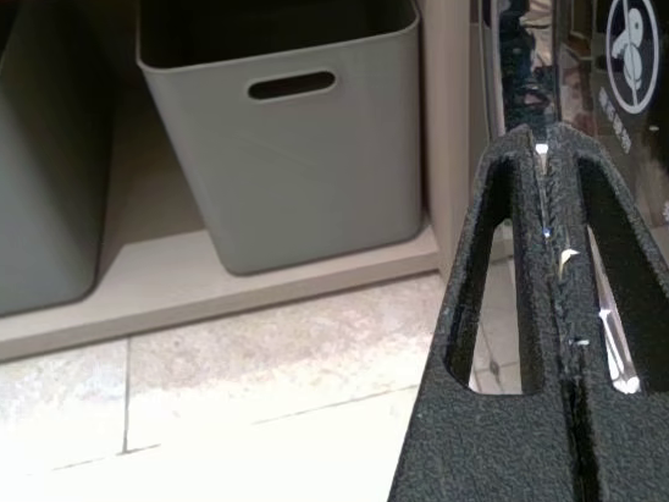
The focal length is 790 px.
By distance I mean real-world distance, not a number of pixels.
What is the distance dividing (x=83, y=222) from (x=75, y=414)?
19.9 cm

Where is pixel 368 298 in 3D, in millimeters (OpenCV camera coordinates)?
(43, 54, 937)

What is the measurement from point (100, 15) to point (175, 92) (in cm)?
39.8

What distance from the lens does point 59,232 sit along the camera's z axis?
2.844 ft

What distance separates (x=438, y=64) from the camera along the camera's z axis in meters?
0.698

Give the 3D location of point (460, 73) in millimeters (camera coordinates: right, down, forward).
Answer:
(110, -152, 672)

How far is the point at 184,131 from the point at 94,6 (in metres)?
0.378

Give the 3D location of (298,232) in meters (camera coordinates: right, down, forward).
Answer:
(-0.035, -0.021, 0.889)

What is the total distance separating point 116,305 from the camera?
935mm

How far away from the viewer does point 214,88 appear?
72.7cm

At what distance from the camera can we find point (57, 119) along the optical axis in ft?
2.874

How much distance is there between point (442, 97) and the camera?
709mm

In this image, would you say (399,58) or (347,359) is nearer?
(399,58)

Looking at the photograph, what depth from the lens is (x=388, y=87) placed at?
0.750 m

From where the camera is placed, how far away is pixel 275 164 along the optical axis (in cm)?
80.5

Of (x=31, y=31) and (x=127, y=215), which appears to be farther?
(x=127, y=215)

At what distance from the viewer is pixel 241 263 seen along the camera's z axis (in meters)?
0.916

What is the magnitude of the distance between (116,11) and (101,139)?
0.554 feet

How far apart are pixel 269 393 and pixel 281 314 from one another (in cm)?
9.9

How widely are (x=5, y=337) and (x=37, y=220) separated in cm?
15.9

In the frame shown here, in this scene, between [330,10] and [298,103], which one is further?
[330,10]
